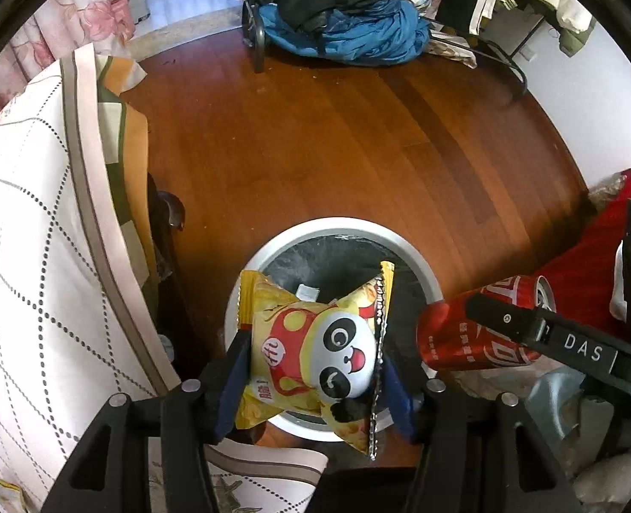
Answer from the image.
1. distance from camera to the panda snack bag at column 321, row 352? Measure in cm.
~9 cm
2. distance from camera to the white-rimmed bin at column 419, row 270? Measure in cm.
~29 cm
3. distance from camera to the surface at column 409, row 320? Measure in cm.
~32 cm
